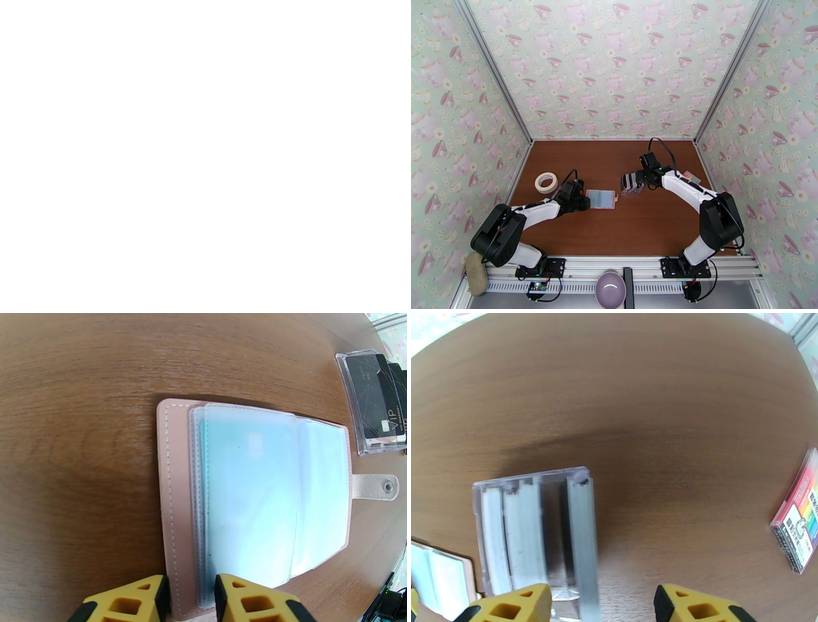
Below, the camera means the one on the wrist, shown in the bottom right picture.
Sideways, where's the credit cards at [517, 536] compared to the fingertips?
Should be 6.3 centimeters left.
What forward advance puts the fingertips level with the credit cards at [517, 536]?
3.9 centimeters ahead.
